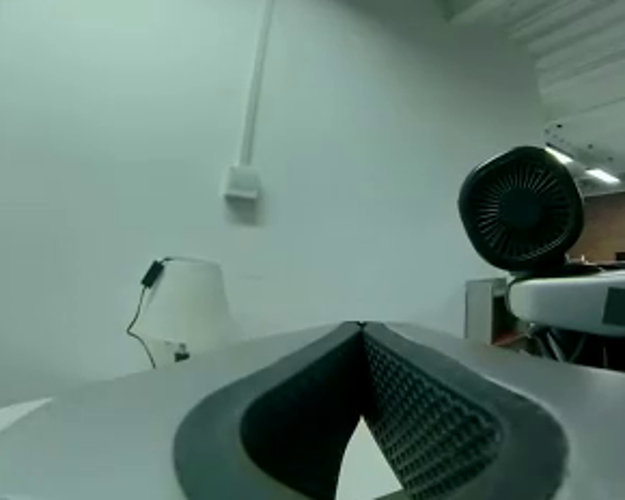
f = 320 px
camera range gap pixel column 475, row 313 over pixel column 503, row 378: 126.9 cm.
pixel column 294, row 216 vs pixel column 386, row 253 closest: Pixel column 294, row 216.
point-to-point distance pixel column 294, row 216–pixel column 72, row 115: 70.6 cm.
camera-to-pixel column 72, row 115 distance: 74.2 cm.
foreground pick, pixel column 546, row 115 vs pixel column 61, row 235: Pixel column 61, row 235.
